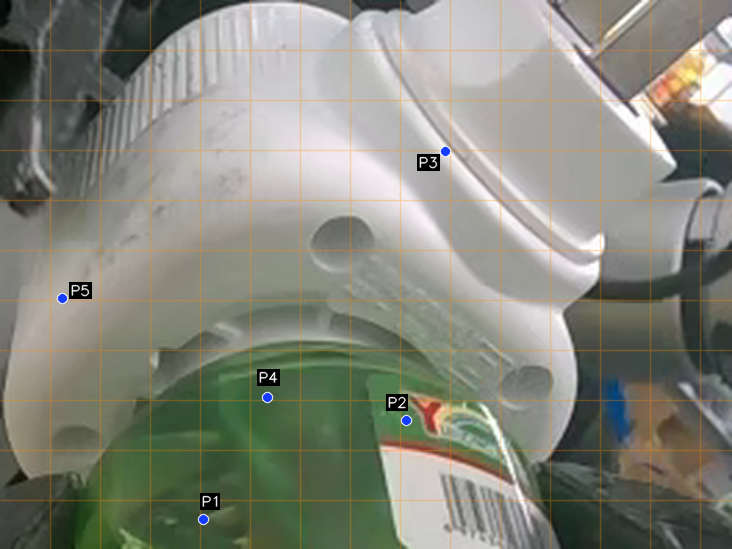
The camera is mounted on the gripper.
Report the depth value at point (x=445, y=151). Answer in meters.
Looks like 0.105 m.

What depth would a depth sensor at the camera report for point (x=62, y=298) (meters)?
0.110 m or so.

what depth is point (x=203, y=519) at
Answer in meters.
Maybe 0.078 m.

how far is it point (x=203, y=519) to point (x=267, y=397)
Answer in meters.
I get 0.012 m.

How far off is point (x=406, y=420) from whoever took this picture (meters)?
Maybe 0.086 m.

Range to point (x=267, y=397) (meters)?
About 0.086 m from the camera.

